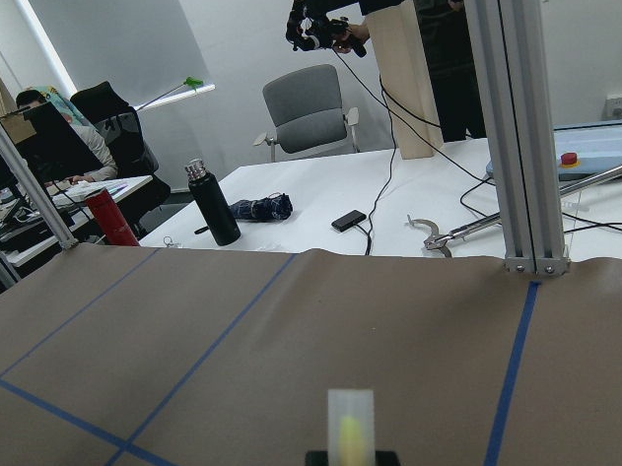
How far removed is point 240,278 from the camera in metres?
0.797

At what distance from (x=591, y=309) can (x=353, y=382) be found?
264 mm

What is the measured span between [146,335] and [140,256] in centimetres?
35.8

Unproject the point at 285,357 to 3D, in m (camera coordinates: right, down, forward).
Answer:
(-0.032, 0.157, 0.577)

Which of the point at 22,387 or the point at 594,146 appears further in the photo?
the point at 594,146

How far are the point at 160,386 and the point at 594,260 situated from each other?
0.571 m

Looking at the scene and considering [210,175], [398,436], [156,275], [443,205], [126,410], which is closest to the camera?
[398,436]

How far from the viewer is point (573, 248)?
73.3cm

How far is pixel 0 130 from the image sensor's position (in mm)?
1037

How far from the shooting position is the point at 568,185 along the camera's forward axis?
2.848ft

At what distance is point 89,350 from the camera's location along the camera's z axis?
75.9 cm

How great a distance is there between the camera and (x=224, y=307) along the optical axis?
729 mm

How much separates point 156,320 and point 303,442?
407 millimetres

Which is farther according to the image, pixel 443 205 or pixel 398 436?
pixel 443 205

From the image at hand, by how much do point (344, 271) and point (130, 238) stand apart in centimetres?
74.8

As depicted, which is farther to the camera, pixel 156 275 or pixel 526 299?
pixel 156 275

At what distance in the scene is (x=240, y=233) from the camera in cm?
122.8

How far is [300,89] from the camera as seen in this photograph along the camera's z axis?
2.477 m

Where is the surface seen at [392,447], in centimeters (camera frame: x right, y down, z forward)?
(7.5, 19.7, 41.7)

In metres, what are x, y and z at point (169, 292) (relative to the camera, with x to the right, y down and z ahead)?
(-0.263, 0.110, 0.844)

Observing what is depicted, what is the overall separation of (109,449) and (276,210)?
754 millimetres

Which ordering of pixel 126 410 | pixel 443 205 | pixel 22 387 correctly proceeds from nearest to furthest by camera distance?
pixel 126 410, pixel 22 387, pixel 443 205

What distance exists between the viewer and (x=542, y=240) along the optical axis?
0.550 metres
